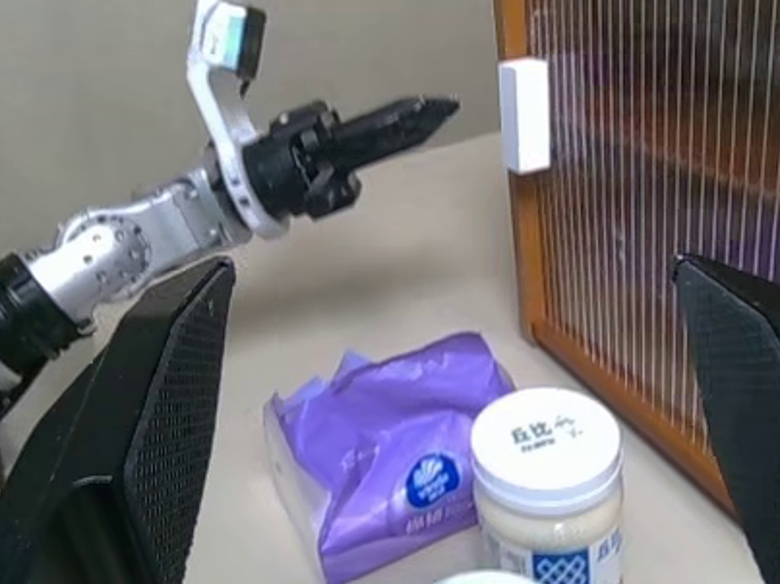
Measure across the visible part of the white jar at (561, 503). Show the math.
Real size ≈ 4.7 cm
Opposite edges: (477, 503), (620, 503)
Size in pixels = 620 - 477 = 143 px
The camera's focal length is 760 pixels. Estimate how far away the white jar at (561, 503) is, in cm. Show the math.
Distance from the camera = focal length × real size / size in pixels = 760 × 4.7 / 143 = 25.0 cm
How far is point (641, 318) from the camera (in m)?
0.345
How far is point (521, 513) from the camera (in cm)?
24.2
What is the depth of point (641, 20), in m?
0.295
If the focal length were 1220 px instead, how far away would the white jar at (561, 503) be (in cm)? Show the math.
Distance from the camera = focal length × real size / size in pixels = 1220 × 4.7 / 143 = 40.1 cm
